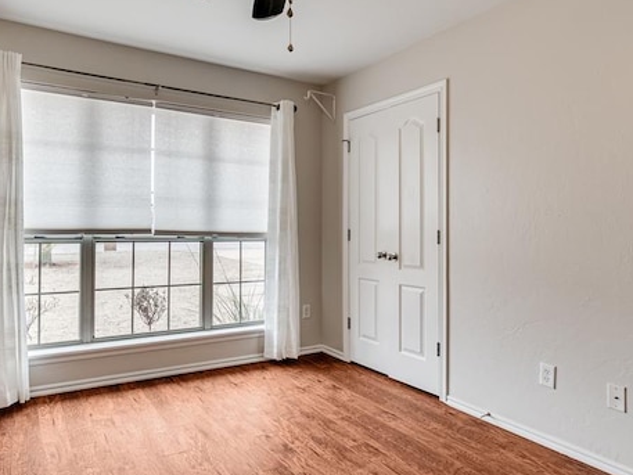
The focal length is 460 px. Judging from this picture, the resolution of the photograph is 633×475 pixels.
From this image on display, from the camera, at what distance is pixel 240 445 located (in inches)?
95.8

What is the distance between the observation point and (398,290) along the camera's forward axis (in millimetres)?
3526

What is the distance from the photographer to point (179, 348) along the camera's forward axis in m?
3.49

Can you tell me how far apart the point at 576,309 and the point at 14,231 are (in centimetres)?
319

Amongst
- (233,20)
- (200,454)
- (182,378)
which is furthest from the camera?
(182,378)

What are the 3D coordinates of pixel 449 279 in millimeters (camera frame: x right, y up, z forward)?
(858, -270, 3132)

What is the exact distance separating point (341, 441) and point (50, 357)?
6.49 ft

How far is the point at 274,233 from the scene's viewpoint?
12.5ft

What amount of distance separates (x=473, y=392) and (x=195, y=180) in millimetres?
2422

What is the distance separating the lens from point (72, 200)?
2.97 metres

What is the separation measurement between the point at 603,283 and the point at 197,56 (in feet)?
9.82

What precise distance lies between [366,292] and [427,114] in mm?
1460

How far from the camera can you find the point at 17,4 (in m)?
2.55

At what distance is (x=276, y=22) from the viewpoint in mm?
2930

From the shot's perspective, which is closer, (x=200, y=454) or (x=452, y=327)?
(x=200, y=454)

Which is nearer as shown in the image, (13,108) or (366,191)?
(13,108)

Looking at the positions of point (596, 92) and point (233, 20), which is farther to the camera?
point (233, 20)

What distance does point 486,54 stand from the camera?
114 inches

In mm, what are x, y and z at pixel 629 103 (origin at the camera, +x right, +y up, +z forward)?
(1444, 628, 2299)

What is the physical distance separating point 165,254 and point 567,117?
2.75 metres

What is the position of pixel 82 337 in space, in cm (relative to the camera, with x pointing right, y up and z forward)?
(-167, -71, 314)

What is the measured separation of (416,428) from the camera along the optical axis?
274cm

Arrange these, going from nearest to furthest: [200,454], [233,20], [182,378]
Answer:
[200,454] < [233,20] < [182,378]
